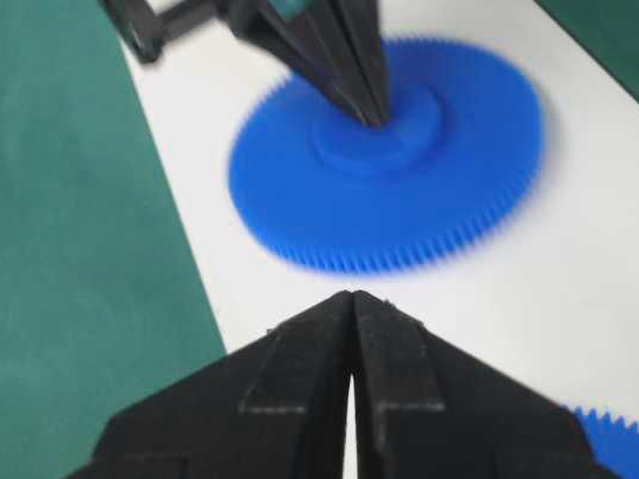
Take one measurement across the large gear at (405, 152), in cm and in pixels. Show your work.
Real size ≈ 14.5 cm
Edges: (241, 218), (537, 101)
Size in the image = √((537 - 241)² + (218 - 101)²) = 318 px
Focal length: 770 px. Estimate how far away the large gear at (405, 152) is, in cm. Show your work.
Depth = focal length · real size / size in the image = 770 · 14.5 / 318 = 35.1 cm
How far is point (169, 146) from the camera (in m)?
0.405
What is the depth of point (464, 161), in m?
0.341
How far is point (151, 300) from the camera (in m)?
0.350
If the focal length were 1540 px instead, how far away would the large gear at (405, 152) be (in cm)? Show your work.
Depth = focal length · real size / size in the image = 1540 · 14.5 / 318 = 70.2 cm
